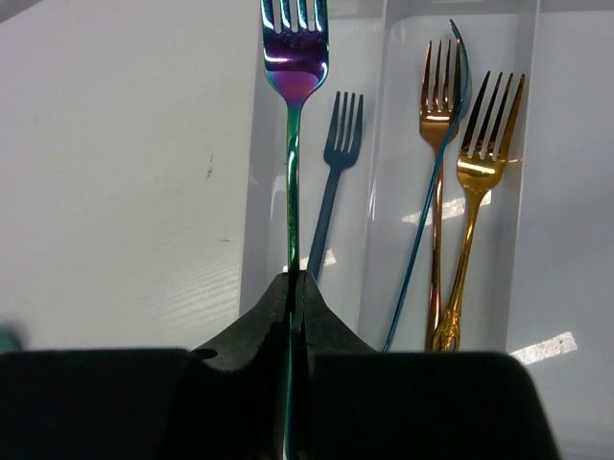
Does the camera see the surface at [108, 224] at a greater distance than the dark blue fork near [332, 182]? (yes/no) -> yes
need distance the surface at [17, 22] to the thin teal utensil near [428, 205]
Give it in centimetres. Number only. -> 37.6
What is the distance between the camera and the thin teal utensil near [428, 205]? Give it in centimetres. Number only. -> 23.3
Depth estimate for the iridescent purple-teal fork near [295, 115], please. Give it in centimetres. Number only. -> 13.1
